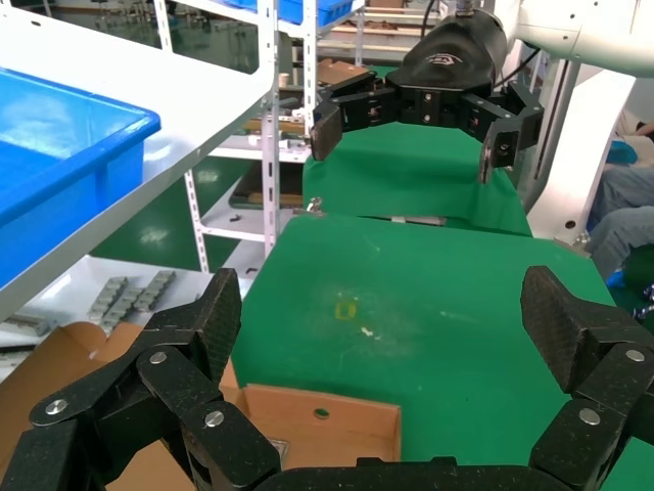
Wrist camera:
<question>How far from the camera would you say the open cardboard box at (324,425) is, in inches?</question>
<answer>19.9 inches</answer>
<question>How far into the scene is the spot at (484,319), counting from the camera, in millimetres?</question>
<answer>675 millimetres</answer>
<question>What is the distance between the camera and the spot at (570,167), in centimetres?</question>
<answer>180.1 centimetres</answer>
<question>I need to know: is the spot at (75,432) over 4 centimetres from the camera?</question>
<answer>yep</answer>
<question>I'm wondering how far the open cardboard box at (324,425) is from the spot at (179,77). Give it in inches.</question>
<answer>21.3 inches</answer>
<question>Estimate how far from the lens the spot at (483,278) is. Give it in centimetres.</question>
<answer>75.7 centimetres</answer>
